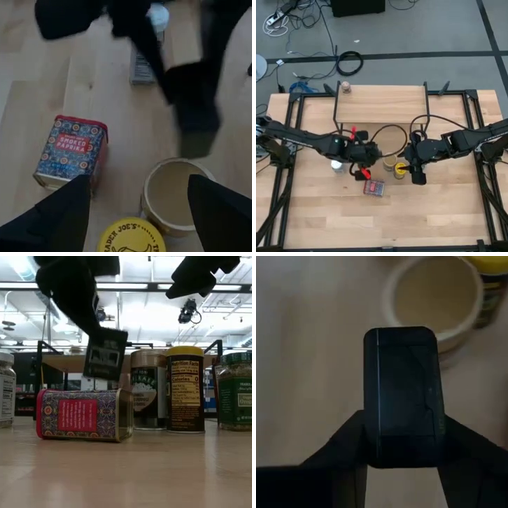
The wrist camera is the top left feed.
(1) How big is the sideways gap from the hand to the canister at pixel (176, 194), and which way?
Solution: right: 3.6 cm
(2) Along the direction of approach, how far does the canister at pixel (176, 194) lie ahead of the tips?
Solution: 7.1 cm
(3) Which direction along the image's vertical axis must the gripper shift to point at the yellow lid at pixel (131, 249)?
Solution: down
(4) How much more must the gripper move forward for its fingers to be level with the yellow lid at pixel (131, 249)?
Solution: 4.0 cm
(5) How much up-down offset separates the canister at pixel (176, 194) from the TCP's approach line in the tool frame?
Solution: down: 5.0 cm
